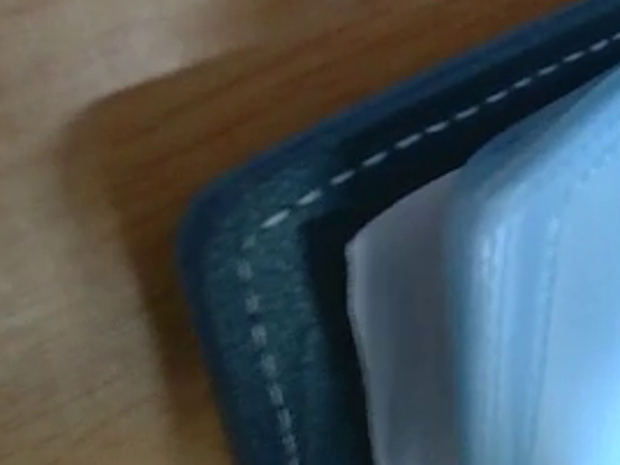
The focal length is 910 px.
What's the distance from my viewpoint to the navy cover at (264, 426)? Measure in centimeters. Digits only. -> 7.2
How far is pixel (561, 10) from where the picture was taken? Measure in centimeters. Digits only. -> 8.0
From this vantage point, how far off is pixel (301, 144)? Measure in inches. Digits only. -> 2.5
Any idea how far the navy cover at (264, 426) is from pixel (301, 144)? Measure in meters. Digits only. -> 0.023
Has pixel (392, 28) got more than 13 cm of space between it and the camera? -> no
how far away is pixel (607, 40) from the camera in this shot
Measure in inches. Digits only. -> 3.0
